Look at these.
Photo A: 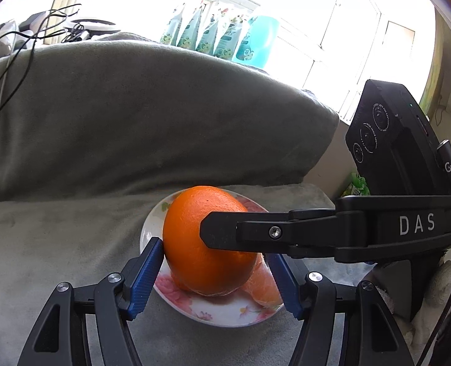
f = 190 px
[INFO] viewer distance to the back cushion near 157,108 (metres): 0.209
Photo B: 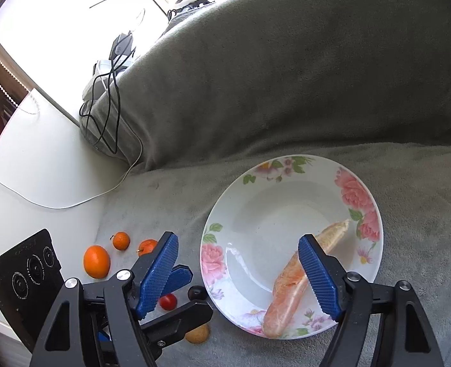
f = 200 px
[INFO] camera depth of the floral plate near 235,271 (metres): 0.189
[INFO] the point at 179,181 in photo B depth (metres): 0.336
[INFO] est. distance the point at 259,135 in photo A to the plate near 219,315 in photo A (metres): 0.267
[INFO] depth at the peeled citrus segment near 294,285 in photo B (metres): 0.129
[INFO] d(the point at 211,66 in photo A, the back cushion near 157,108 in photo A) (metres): 0.085
